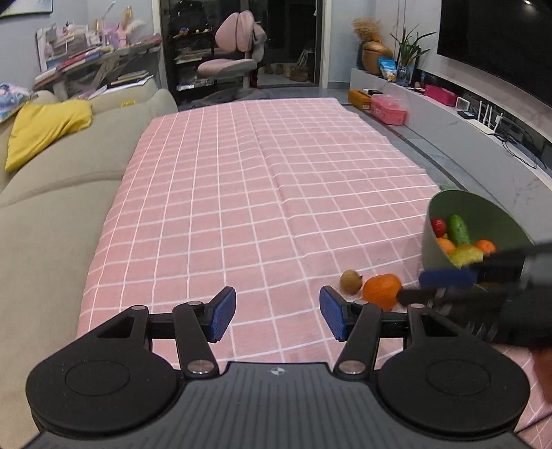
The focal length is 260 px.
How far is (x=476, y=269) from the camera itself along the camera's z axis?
16.3 cm

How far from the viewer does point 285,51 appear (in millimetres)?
3187

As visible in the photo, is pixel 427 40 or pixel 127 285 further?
pixel 427 40

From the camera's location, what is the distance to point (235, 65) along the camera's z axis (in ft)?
5.47

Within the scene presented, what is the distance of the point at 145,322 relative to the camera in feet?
0.27

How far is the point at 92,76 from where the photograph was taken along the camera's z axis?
3.836ft

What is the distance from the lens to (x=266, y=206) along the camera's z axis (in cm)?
40.4

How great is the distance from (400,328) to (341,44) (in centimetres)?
304.0

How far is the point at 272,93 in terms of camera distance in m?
2.38

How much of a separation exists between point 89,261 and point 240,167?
1.089ft

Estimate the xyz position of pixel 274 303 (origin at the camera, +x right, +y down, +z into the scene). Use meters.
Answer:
(-0.004, 0.081, 0.282)

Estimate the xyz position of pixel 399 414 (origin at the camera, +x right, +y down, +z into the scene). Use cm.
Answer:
(2.6, 3.9, 4.0)

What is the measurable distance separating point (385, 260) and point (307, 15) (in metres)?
3.93

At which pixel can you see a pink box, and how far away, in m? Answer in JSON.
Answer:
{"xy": [388, 111], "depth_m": 1.709}

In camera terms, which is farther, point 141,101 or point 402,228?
point 141,101

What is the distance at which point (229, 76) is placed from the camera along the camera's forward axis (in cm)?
177.5

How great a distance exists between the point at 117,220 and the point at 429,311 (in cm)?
45.8

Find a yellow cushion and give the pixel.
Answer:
[45, 124]

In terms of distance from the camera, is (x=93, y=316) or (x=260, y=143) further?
(x=260, y=143)
